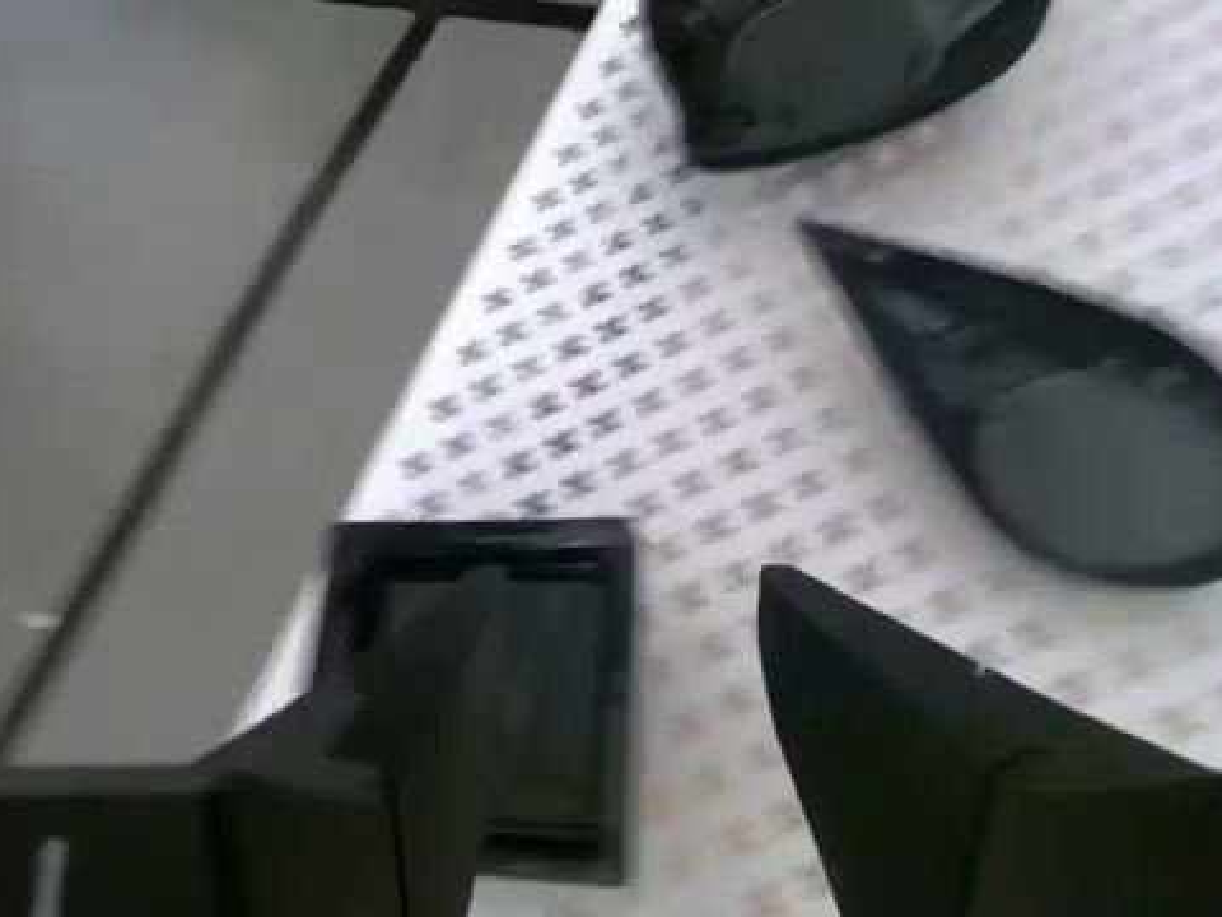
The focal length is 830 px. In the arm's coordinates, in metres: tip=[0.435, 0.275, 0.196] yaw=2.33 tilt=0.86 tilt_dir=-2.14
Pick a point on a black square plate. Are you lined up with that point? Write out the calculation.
Black square plate: pixel (553, 841)
Where the gripper would land if lowered vertically: (699, 698)
Gap right in the image ~ -0.026 m
Gap up in the image ~ -0.025 m
Image right, in the arm's axes = (cos(yaw), sin(yaw)) = (cos(2.33), sin(2.33)) = (-0.688, 0.725)
Image up, in the arm's axes = (-sin(yaw), cos(yaw)) = (-0.725, -0.688)
Move = gap right * image right + gap up * image up = -0.026 * (-0.688, 0.725) + (-0.025) * (-0.725, -0.688) = (0.036, -0.002) m
Goal = tip + move = (0.435, 0.275) + (0.036, -0.002) = (0.471, 0.273) m
Length of the move = sqrt(0.036**2 + (-0.002)**2) = 0.036 m
Lined up (within 0.02 m)? 0.036 >= 0.02, so no
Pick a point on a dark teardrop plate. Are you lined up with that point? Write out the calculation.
Dark teardrop plate: pixel (1103, 444)
Where the gripper would land if lowered vertically: (699, 698)
Gap right in the image ~ 0.078 m
Gap up in the image ~ 0.039 m
Image right, in the arm's axes = (cos(yaw), sin(yaw)) = (cos(2.33), sin(2.33)) = (-0.688, 0.725)
Image up, in the arm's axes = (-sin(yaw), cos(yaw)) = (-0.725, -0.688)
Move = gap right * image right + gap up * image up = 0.078 * (-0.688, 0.725) + 0.039 * (-0.725, -0.688) = (-0.082, 0.030) m
Goal = tip + move = (0.435, 0.275) + (-0.082, 0.030) = (0.353, 0.305) m
Length of the move = sqrt((-0.082)**2 + 0.030**2) = 0.087 m
Lined up (within 0.02 m)? 0.087 >= 0.02, so no
